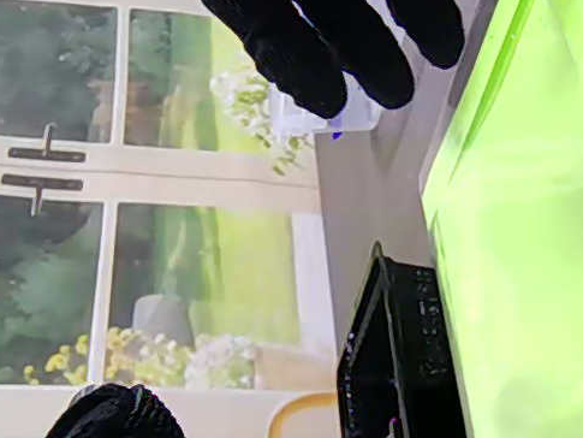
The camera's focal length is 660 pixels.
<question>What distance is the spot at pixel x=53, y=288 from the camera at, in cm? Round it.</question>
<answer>About 60 cm from the camera.</answer>
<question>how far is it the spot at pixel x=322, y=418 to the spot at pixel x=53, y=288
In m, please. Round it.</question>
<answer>Straight line: 0.26 m.</answer>
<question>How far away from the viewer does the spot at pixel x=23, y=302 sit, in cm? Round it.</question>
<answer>I'd say 58 cm.</answer>
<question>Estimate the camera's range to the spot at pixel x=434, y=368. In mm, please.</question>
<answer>Looks like 239 mm.</answer>
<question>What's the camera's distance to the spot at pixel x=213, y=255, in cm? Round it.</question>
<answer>Roughly 65 cm.</answer>
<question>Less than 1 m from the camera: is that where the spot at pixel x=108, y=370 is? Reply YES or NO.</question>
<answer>YES</answer>
